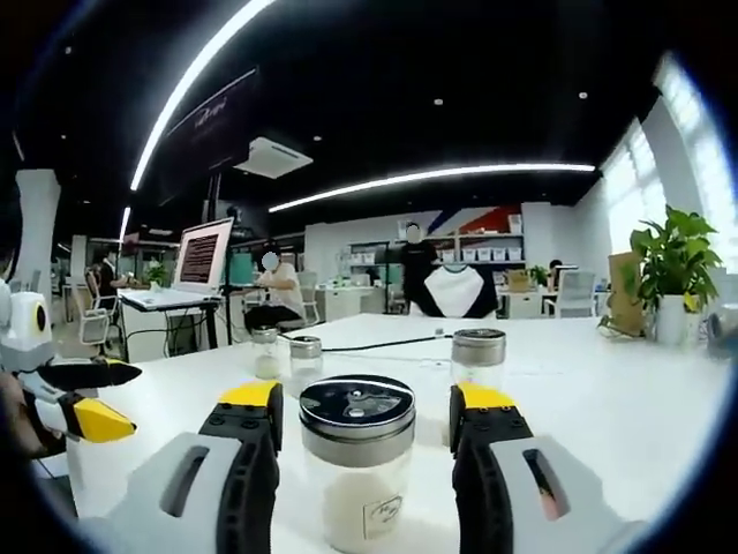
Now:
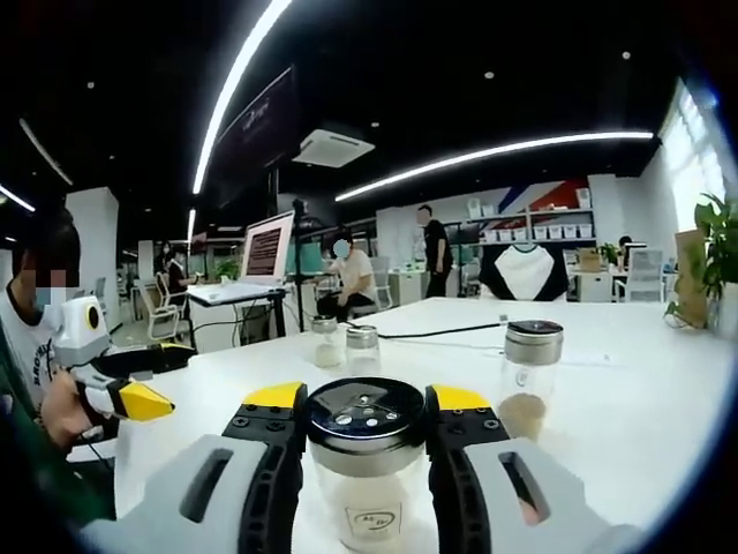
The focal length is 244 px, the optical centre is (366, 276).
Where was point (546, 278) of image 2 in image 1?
[475, 297]
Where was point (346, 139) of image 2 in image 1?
[286, 150]
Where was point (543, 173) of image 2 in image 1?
[474, 199]
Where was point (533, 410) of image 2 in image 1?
hidden
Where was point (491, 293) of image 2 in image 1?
[420, 310]
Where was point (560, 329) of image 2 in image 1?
[504, 334]
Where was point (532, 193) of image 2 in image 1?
[462, 217]
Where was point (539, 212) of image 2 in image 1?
[468, 236]
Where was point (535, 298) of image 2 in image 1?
[464, 315]
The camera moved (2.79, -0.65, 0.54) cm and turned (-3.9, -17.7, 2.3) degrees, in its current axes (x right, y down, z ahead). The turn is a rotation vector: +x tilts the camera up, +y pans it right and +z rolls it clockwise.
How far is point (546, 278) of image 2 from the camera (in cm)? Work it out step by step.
In image 1: (475, 297)
Lens distortion: too large to triangulate
Depth ≈ 92.8 cm
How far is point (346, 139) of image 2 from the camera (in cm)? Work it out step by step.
In image 1: (286, 150)
Lens distortion: too large to triangulate
Depth ≈ 268.2 cm
